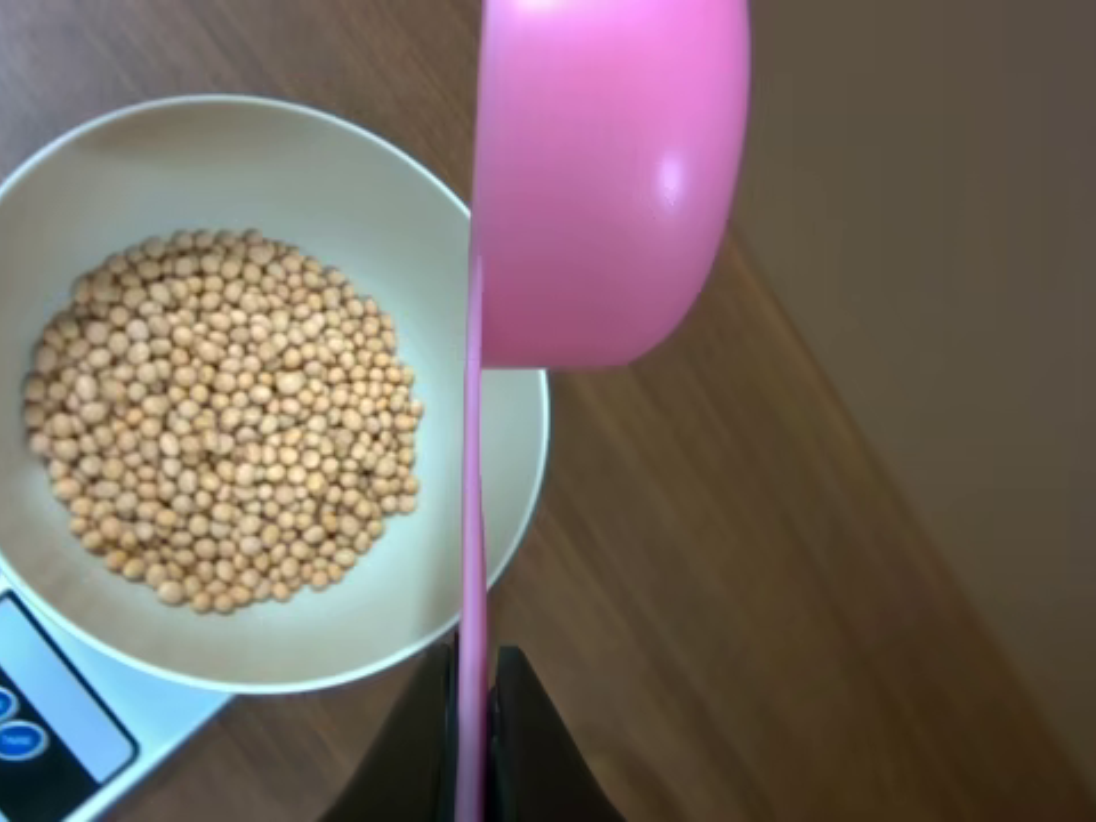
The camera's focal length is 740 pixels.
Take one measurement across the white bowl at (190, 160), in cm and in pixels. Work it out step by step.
Physical span ≈ 15.9 cm
Edge pixels: (191, 684), (203, 98)
Span in pixels = √((203 − 191)² + (684 − 98)²) = 586 px
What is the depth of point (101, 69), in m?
0.302
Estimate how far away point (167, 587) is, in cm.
22.4
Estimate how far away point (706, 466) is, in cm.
41.5
